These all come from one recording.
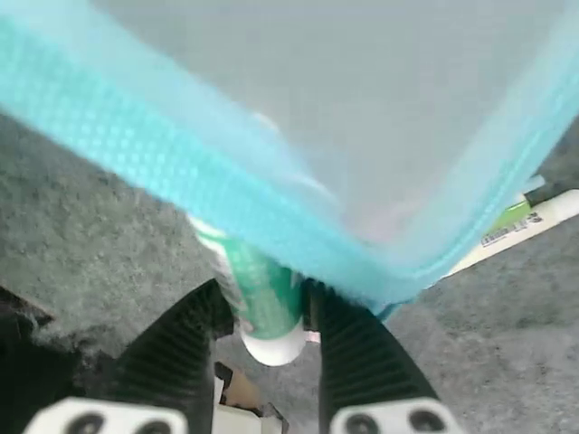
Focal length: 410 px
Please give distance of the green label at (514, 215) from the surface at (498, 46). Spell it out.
Eight centimetres
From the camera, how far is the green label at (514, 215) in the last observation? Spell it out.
Nineteen centimetres
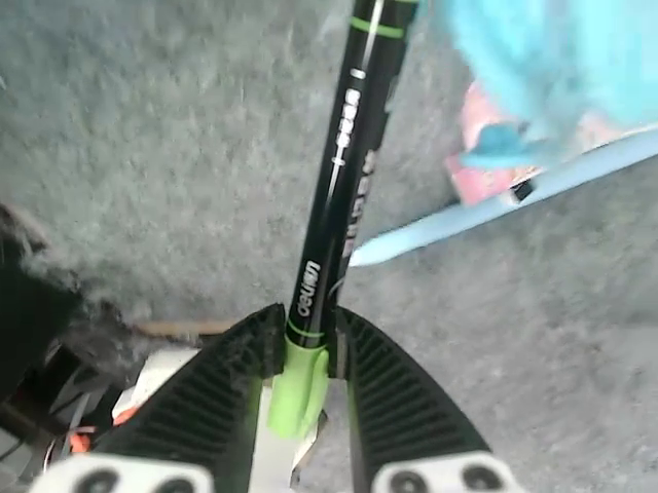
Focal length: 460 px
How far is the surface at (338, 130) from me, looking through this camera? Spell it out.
Nine centimetres
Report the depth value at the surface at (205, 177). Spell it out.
Nineteen centimetres
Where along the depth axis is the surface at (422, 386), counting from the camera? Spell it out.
Ten centimetres
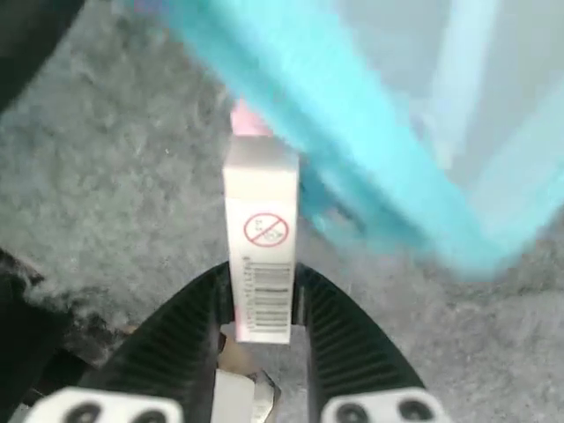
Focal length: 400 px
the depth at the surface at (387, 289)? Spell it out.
Twenty-two centimetres
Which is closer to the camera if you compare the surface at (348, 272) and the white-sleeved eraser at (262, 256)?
The white-sleeved eraser at (262, 256)
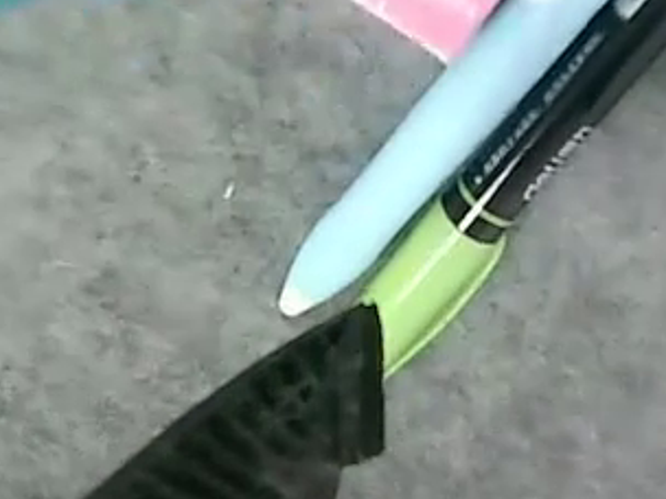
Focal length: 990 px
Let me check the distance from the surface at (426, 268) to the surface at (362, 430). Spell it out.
Four centimetres
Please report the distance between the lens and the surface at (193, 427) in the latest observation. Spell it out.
Eleven centimetres
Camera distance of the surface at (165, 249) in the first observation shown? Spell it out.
Twenty-one centimetres
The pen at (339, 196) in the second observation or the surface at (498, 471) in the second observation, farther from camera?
The pen at (339, 196) in the second observation
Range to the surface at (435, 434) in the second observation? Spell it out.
Nine centimetres
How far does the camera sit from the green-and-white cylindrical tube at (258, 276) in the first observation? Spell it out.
Ten centimetres
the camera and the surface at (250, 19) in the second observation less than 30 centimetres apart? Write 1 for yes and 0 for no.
1
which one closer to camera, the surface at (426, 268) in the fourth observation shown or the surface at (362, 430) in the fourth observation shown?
The surface at (362, 430) in the fourth observation shown
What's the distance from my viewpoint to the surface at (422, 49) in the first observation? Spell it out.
Fifteen centimetres
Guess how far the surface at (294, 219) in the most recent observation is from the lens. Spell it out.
Sixteen centimetres
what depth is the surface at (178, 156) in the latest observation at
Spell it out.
Sixteen centimetres
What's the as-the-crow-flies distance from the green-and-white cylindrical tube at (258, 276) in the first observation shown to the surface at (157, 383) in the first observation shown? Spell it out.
Three centimetres
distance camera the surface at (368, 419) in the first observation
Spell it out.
Eight centimetres
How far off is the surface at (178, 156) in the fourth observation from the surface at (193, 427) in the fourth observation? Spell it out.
Six centimetres
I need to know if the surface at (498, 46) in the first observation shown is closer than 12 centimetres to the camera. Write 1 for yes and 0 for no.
0
